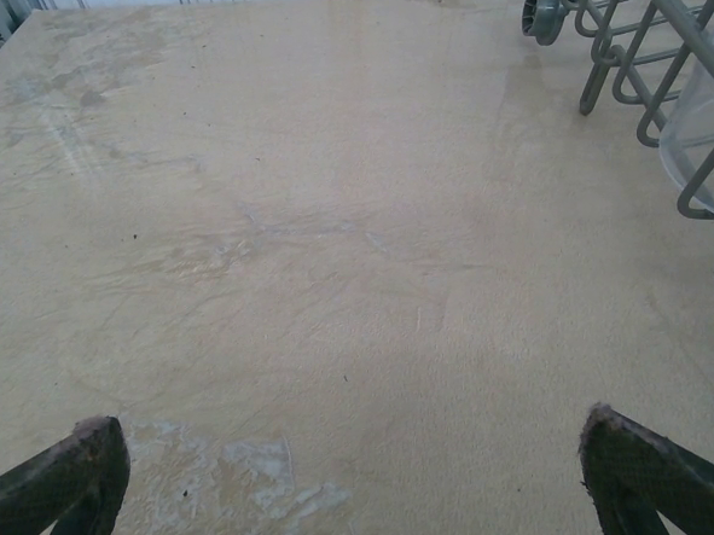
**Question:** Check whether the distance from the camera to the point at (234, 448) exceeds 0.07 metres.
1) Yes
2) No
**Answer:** 1

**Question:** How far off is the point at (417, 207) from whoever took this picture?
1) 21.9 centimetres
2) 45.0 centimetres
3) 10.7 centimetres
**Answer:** 1

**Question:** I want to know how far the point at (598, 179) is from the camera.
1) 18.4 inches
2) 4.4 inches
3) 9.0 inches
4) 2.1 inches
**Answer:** 3

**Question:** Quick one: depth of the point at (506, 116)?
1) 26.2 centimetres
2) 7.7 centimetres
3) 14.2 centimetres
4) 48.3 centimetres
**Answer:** 1

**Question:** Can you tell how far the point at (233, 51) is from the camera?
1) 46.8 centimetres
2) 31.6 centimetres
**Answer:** 2

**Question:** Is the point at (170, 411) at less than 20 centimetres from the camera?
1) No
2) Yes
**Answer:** 2

